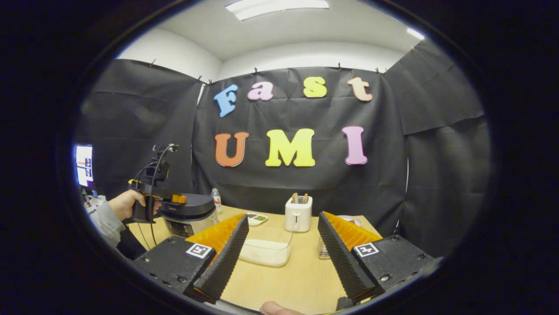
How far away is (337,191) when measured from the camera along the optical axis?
89.5 cm

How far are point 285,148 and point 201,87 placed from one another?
1224 millimetres

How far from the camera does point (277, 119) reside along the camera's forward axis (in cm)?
106.4

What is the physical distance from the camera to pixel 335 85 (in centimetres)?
97.5

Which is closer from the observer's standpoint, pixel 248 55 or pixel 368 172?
pixel 368 172

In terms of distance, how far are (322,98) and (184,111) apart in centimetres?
124.2

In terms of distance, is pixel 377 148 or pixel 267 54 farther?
pixel 267 54

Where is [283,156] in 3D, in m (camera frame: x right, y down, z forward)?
(0.020, -0.034, 1.020)

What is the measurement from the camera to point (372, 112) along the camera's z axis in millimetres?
852

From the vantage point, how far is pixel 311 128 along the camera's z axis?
1.00 metres

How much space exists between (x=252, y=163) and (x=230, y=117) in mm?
508

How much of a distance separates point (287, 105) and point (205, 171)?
0.93 meters

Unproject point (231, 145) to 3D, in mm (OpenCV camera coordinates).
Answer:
(-405, -135, 1090)

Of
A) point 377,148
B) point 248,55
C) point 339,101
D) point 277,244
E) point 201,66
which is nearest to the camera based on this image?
point 277,244

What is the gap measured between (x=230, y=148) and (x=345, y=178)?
91.4 centimetres

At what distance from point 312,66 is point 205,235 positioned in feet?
4.83

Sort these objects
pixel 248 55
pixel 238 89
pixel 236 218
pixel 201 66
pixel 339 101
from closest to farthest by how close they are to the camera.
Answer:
1. pixel 236 218
2. pixel 339 101
3. pixel 238 89
4. pixel 201 66
5. pixel 248 55

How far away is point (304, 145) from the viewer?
3.262 ft

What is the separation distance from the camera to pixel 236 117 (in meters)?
1.11

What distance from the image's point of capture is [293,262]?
1.204ft

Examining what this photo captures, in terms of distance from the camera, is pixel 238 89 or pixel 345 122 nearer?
pixel 345 122

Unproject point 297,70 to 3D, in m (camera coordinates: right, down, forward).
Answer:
(0.151, -0.943, 1.047)

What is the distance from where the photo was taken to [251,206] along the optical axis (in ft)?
3.30
